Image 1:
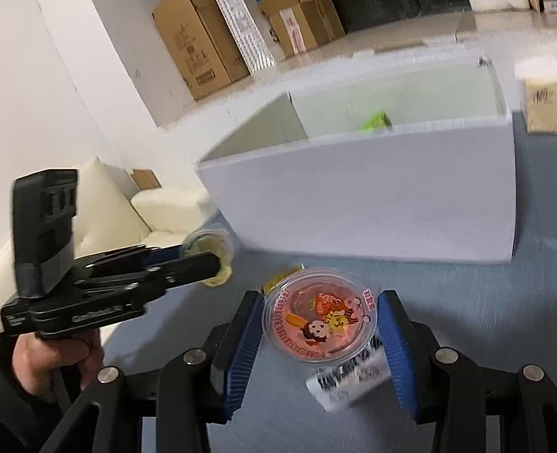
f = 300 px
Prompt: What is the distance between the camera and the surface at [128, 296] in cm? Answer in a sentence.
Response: It's about 16.1 centimeters away.

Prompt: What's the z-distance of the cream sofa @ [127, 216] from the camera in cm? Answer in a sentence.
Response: I'd say 126.8 centimeters.

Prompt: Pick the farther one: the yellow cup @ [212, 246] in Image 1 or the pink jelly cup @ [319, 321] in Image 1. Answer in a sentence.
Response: I'd go with the yellow cup.

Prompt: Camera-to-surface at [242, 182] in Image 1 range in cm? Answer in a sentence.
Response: I'd estimate 27.3 centimeters.

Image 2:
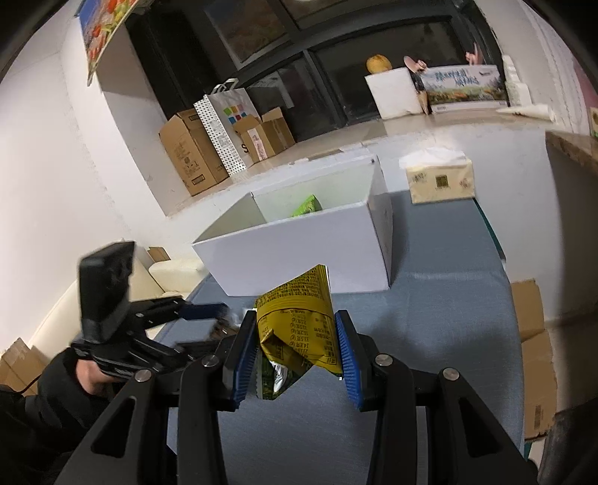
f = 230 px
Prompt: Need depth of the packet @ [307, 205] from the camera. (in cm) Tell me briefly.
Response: Roughly 42.5 centimeters from the viewpoint.

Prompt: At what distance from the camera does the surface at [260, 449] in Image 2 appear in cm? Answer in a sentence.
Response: It's 16.1 centimeters away.

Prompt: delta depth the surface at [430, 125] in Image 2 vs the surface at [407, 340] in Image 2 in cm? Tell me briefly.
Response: 18.5 centimeters farther.

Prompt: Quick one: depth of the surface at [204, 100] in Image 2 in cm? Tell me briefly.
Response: 74.8 centimeters, roughly.

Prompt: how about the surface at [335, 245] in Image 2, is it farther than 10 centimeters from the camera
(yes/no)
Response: yes

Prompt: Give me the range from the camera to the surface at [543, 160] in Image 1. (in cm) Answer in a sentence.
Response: The surface at [543, 160] in Image 1 sits about 23.0 centimeters away.

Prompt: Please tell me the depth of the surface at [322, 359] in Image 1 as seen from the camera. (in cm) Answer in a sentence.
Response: I'd estimate 11.0 centimeters.

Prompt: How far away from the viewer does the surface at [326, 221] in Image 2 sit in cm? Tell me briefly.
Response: 23.2 centimeters, roughly.

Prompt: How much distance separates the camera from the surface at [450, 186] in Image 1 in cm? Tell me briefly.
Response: Looks like 16.8 centimeters.

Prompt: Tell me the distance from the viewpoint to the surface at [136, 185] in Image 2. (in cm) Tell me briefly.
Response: About 90.2 centimeters from the camera.

